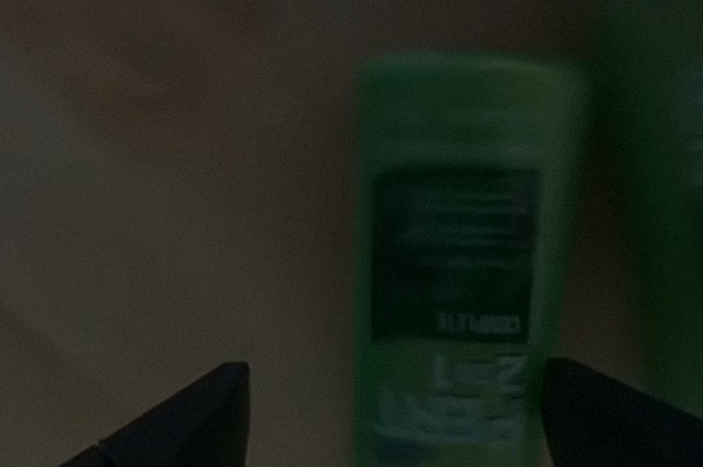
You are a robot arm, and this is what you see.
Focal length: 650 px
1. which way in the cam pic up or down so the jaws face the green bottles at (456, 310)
up
